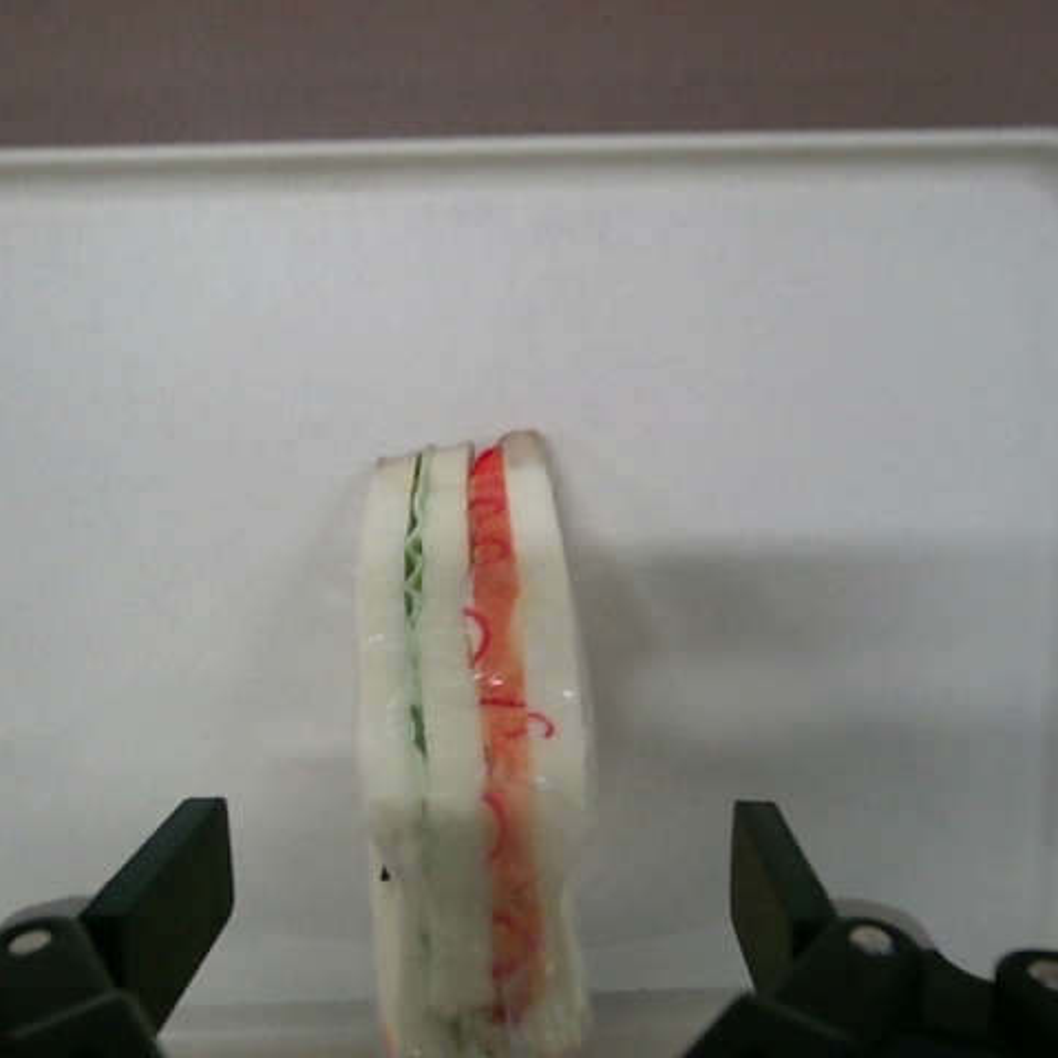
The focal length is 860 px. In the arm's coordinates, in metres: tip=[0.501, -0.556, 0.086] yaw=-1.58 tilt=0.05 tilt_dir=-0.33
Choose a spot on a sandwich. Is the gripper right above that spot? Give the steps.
Sandwich: at (473, 725)
Going straight down, the gripper lands at: (489, 801)
Error right in the image ≈ -0.003 m
Error up in the image ≈ 0.012 m
Image right, in the arm's axes = (cos(yaw), sin(yaw)) = (cos(-1.58), sin(-1.58)) = (-0.009, -1.000)
Image up, in the arm's axes = (-sin(yaw), cos(yaw)) = (1.000, -0.009)
Move = error right · image right + error up · image up = -0.003 · (-0.009, -1.000) + 0.012 · (1.000, -0.009) = (0.012, 0.003) m
New position = tip + move = (0.501, -0.556) + (0.012, 0.003) = (0.513, -0.553) m
Length of the move = √(0.012² + 0.003²) = 0.012 m
Lined up (within 0.02 m)? 0.012 < 0.02, so yes
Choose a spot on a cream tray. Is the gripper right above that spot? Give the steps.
Cream tray: at (897, 440)
Going straight down, the gripper lands at: (489, 801)
Error right in the image ≈ 0.111 m
Error up in the image ≈ 0.069 m
Image right, in the arm's axes = (cos(yaw), sin(yaw)) = (cos(-1.58), sin(-1.58)) = (-0.009, -1.000)
Image up, in the arm's axes = (-sin(yaw), cos(yaw)) = (1.000, -0.009)
Move = error right · image right + error up · image up = 0.111 · (-0.009, -1.000) + 0.069 · (1.000, -0.009) = (0.068, -0.112) m
New position = tip + move = (0.501, -0.556) + (0.068, -0.112) = (0.569, -0.668) m
Length of the move = √(0.068² + (-0.112)²) = 0.131 m
Lined up (within 0.02 m)? 0.131 ≥ 0.02, so no
